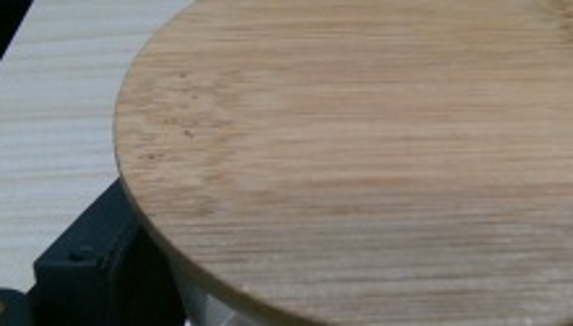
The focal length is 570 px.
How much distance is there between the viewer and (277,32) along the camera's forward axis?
71 millimetres

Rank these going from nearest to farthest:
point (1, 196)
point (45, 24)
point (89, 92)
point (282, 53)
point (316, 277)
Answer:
point (316, 277), point (282, 53), point (1, 196), point (89, 92), point (45, 24)

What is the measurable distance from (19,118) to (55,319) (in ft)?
0.520

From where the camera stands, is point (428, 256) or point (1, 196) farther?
point (1, 196)

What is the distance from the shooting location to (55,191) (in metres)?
0.182

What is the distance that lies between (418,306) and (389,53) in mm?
34

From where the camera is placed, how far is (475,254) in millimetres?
48

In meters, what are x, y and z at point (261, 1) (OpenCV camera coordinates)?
(-0.003, -0.022, 0.076)

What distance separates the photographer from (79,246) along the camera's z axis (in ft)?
0.224

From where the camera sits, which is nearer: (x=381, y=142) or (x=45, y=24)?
(x=381, y=142)

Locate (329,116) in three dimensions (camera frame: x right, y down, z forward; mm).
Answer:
(5, -5, 60)

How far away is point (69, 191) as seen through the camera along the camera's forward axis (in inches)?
7.13

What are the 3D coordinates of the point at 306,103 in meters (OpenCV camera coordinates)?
(0.002, -0.007, 0.062)

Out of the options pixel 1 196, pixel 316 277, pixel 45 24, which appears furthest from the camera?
pixel 45 24

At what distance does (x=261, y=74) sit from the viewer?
0.215ft

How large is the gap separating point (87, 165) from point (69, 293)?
130mm

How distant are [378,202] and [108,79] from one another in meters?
0.188

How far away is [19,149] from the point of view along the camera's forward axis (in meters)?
0.195

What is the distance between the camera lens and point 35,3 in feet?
0.866

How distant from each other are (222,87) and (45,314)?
33mm

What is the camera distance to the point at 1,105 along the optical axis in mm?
212

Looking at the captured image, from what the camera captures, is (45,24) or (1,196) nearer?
(1,196)
